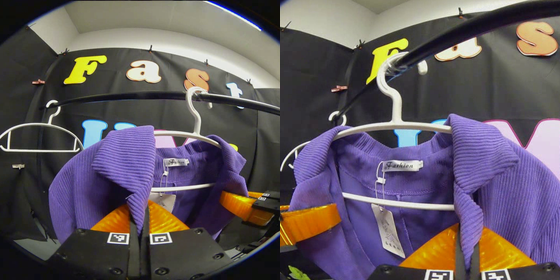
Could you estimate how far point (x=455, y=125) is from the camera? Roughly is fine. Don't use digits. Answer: fifteen centimetres
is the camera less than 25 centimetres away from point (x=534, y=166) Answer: yes
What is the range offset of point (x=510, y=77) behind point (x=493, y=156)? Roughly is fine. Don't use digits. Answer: forty-two centimetres
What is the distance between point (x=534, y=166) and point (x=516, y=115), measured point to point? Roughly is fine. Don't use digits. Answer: forty-seven centimetres
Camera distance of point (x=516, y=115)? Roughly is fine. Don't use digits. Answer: fifty-two centimetres
